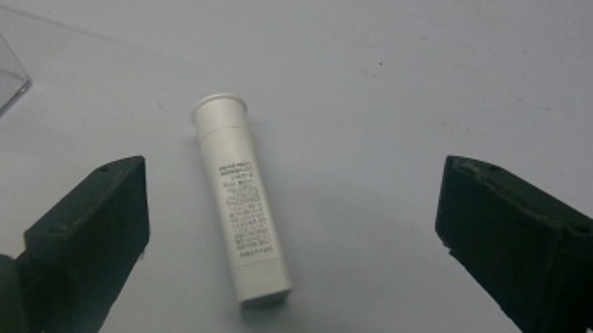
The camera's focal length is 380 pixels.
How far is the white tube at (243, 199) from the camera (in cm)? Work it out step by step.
True span ≈ 1.8 cm
Edge pixels: (219, 205), (265, 194)
Apparent span = sqrt((265 - 219)^2 + (205 - 194)^2) = 47 px
Distance = focal length * true span / apparent span = 380 * 1.8 / 47 = 14.6 cm
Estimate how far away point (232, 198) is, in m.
0.147
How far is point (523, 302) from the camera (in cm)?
7.1
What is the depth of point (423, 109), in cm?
20.5
